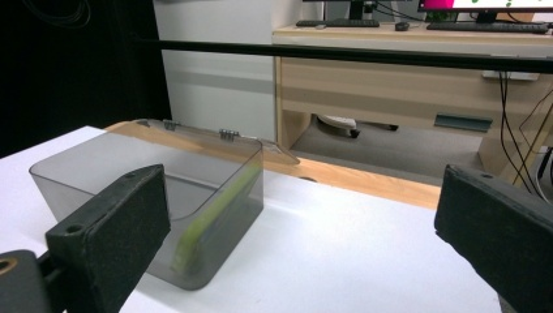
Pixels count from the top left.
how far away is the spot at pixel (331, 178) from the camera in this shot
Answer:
0.50 meters.
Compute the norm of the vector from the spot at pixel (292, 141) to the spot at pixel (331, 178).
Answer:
1.39 meters.
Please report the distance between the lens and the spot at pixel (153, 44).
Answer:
1.36 meters.
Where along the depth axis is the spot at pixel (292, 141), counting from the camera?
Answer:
1.89 meters.
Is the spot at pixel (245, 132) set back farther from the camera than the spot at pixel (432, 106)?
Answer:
Yes.
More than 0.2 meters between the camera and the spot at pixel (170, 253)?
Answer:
Yes.
